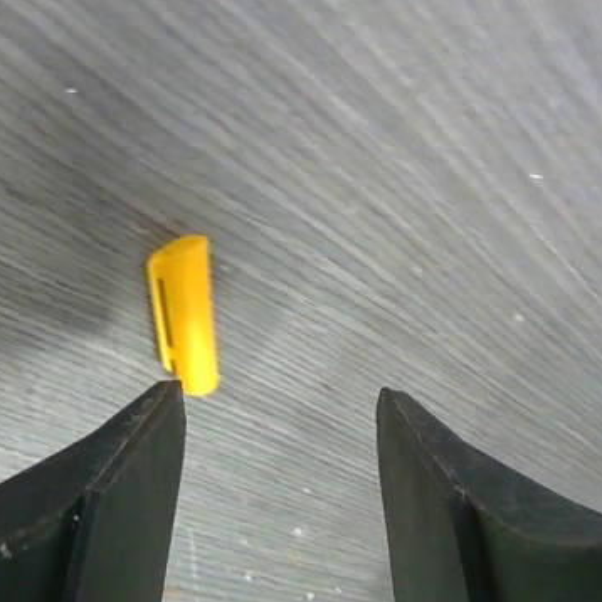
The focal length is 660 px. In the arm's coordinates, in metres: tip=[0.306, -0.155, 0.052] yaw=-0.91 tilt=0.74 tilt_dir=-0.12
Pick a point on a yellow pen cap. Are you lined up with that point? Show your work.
Yellow pen cap: at (180, 274)
Spot straight below the gripper: (218, 352)
Error right in the picture ≈ -0.009 m
Error up in the picture ≈ 0.022 m
Picture right, in the arm's axes = (cos(yaw), sin(yaw)) = (cos(-0.91), sin(-0.91)) = (0.614, -0.790)
Picture up, in the arm's axes = (-sin(yaw), cos(yaw)) = (0.790, 0.614)
Move = error right · picture right + error up · picture up = -0.009 · (0.614, -0.790) + 0.022 · (0.790, 0.614) = (0.012, 0.021) m
Goal = tip + move = (0.306, -0.155) + (0.012, 0.021) = (0.318, -0.134) m
Length of the move = √(0.012² + 0.021²) = 0.024 m
Lined up (within 0.02 m)? 0.024 ≥ 0.02, so no
